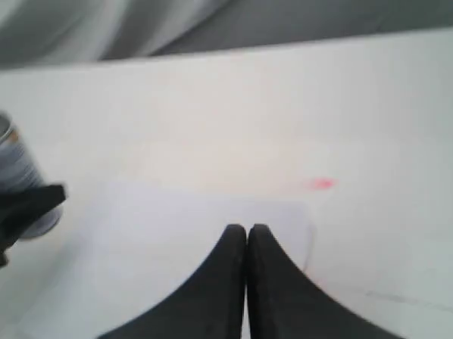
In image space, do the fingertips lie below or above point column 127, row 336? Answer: In the photo, the fingertips are above point column 127, row 336.
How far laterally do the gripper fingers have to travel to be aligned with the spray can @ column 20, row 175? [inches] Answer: I'd say 8.4 inches to the left.
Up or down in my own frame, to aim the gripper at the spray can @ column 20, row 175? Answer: Go down.
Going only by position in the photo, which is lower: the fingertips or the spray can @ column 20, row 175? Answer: The fingertips are lower in the photo.
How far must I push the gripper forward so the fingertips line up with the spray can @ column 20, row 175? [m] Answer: Still 0.243 meters.
